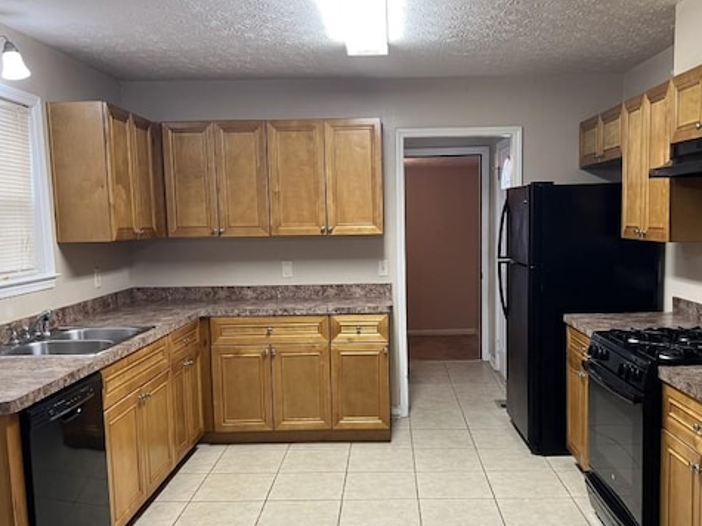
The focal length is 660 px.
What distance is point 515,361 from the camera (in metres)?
4.40

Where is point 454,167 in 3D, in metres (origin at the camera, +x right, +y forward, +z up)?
(1.30, 8.30, 1.19)

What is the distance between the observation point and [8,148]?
3568mm

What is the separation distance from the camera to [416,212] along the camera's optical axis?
832 cm

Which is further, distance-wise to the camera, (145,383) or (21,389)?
(145,383)

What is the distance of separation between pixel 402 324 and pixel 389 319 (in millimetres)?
463

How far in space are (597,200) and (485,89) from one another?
55.5 inches

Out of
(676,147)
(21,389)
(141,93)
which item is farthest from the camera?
(141,93)

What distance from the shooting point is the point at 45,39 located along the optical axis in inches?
150

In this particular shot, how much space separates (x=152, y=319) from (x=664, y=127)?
299cm

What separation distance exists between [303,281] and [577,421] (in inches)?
87.5

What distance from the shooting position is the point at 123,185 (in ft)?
13.4

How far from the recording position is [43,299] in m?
3.75

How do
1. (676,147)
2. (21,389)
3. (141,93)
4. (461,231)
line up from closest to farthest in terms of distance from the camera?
(21,389)
(676,147)
(141,93)
(461,231)

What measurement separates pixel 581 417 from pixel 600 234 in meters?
1.09

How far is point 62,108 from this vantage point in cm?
390

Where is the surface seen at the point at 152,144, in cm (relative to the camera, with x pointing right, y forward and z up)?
(-134, 464, 80)

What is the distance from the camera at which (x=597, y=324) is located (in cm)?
344

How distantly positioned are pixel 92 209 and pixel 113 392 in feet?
4.31

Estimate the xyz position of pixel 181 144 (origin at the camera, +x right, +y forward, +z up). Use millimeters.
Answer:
(-1165, 4689, 814)

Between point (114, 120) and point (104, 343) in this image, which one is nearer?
point (104, 343)

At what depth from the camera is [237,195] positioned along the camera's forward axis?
467 cm

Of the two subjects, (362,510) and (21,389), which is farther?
(362,510)
